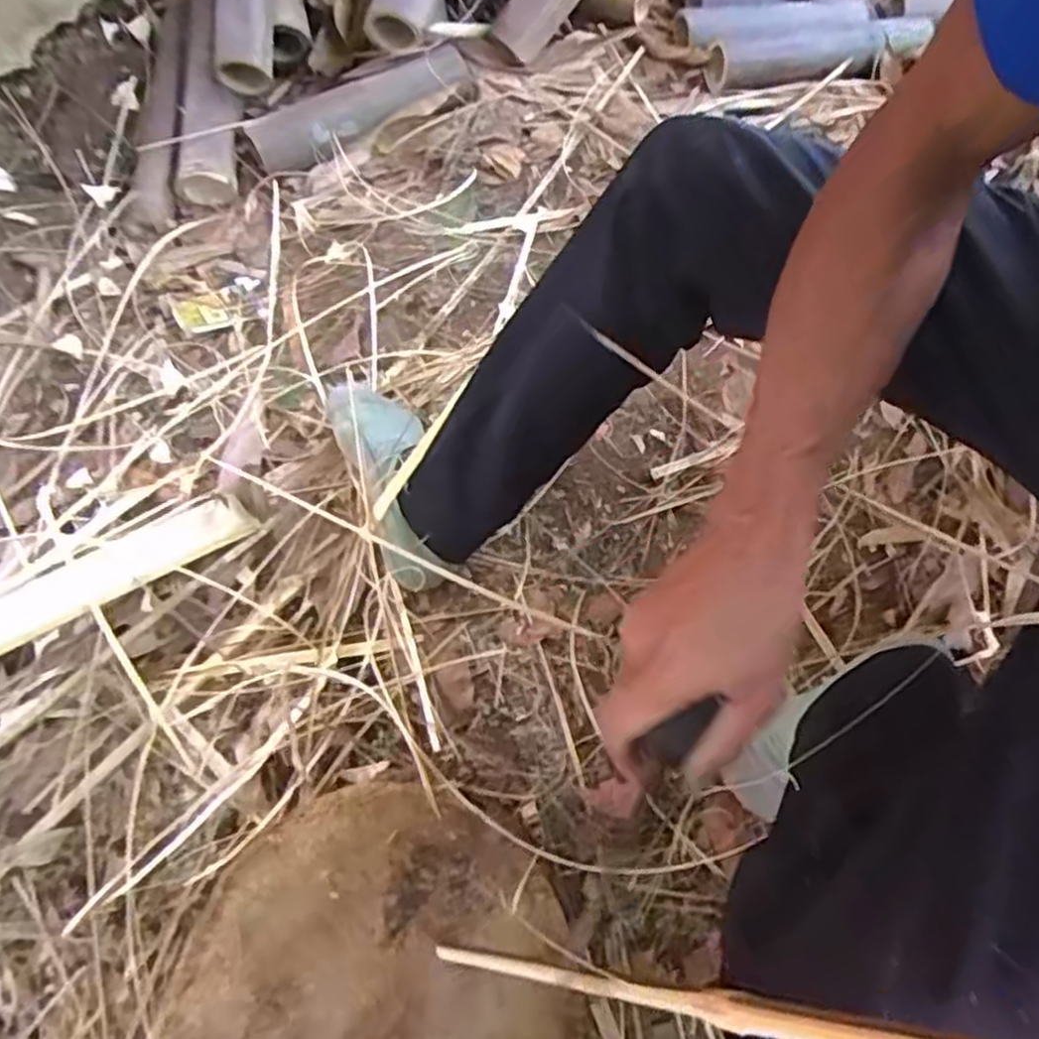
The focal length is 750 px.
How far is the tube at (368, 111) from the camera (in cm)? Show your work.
Opposite edges: (257, 154), (465, 59)
Actual span ~ 32.0 cm
Span in the image = sqrt((465 - 257)**2 + (154 - 59)**2) = 229 px
Depth = focal length * actual span / span in the image = 750 * 32.0 / 229 = 104.8 cm
